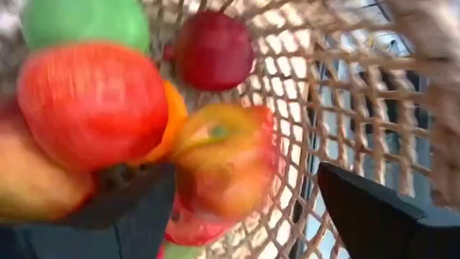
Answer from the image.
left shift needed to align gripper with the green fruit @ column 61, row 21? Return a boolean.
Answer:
true
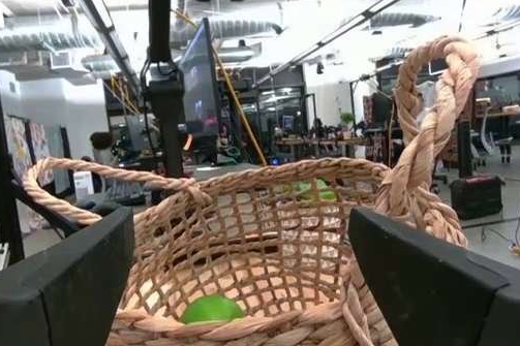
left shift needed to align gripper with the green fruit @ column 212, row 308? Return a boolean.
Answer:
true
